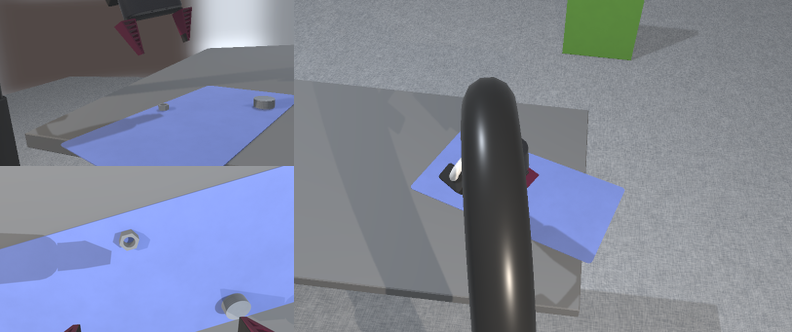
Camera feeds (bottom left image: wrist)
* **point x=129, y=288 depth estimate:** 296 millimeters
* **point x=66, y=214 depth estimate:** 234 millimeters
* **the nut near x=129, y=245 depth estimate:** 257 millimeters
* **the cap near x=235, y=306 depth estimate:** 325 millimeters
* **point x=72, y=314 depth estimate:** 303 millimeters
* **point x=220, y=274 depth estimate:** 310 millimeters
